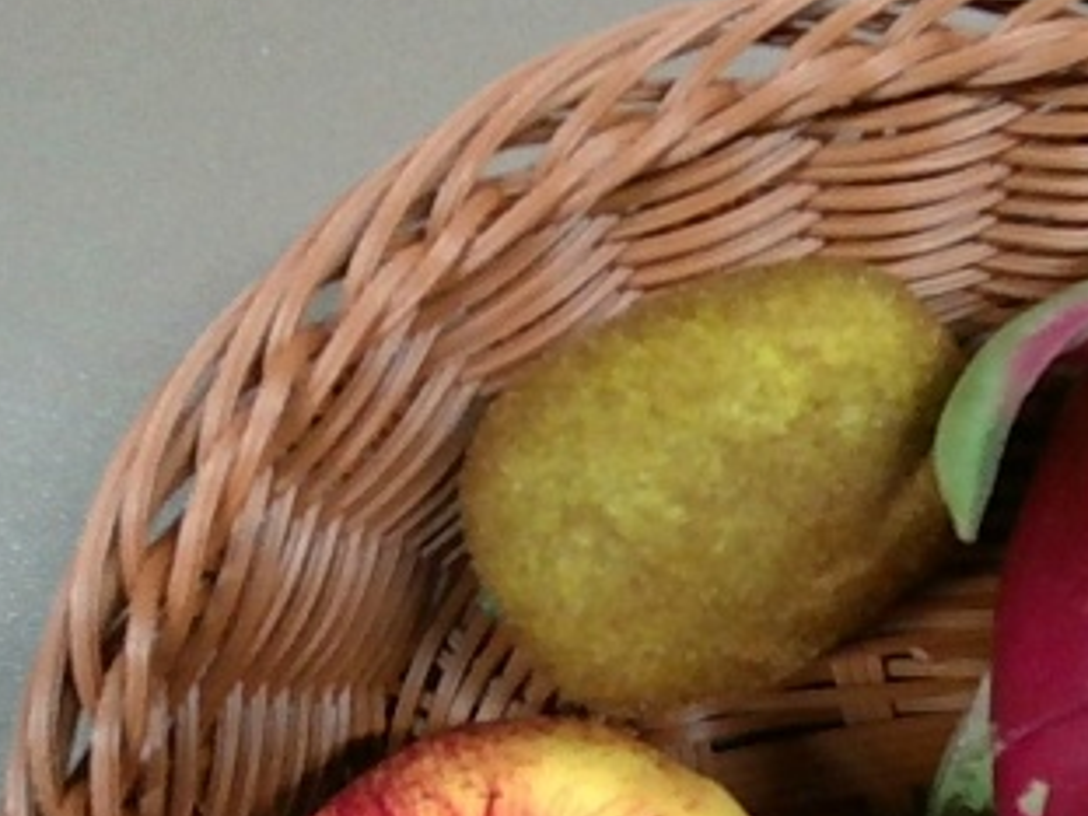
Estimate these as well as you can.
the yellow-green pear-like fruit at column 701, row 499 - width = 6.3 centimeters
